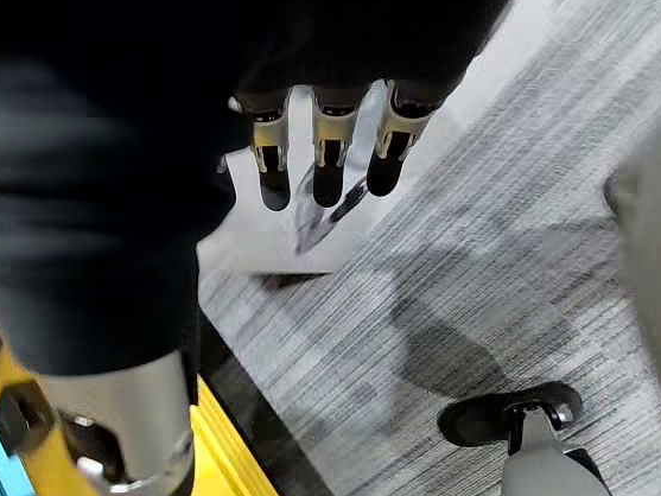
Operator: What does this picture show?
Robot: It shows a robot's black and metallic hand seen from above, over a white surface and a grey streaked floor, with a bright yellow object off to the lower left.
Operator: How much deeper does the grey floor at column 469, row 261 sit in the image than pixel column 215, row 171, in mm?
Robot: approximately 486 millimeters
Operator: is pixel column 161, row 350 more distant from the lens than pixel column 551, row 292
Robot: no
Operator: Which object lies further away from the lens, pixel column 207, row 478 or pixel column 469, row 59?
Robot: pixel column 207, row 478
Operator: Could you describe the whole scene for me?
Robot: A robotic hand with a black covering and metallic, black-tipped fingers reaches in from the top of the view, above a white surface with a shiny, clear-looking item on it. Below is a grey streaked floor, with a robot's foot-like part standing on it at the lower right. Something bright yellow with a dark edge shows at the lower left, next to another metallic part of the robot.
